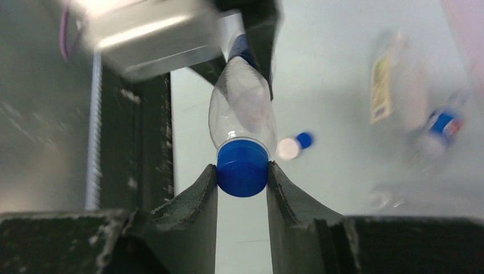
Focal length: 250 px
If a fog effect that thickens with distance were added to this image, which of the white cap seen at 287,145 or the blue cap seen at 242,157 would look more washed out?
the white cap
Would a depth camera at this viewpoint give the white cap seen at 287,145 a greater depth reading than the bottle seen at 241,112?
yes
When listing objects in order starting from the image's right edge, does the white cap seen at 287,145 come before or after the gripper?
before
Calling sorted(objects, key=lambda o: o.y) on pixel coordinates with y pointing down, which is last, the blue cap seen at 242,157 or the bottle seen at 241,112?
the blue cap
